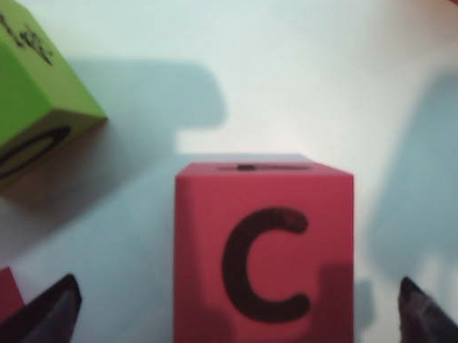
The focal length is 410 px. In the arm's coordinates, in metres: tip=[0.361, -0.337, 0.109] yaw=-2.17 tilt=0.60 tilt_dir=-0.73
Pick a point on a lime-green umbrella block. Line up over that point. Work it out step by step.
Lime-green umbrella block: at (39, 107)
Spot straight below the gripper: (237, 271)
Error right in the picture ~ -0.052 m
Error up in the picture ~ 0.043 m
Picture right, in the arm's axes = (cos(yaw), sin(yaw)) = (cos(-2.17), sin(-2.17)) = (-0.564, -0.826)
Picture up, in the arm's axes = (-sin(yaw), cos(yaw)) = (0.826, -0.564)
Move = error right * picture right + error up * picture up = -0.052 * (-0.564, -0.826) + 0.043 * (0.826, -0.564) = (0.065, 0.019) m
New position = tip + move = (0.361, -0.337) + (0.065, 0.019) = (0.426, -0.318) m
Length of the move = sqrt(0.065**2 + 0.019**2) = 0.068 m
Lined up to begin with (within 0.02 m)? 0.068 >= 0.02, so no
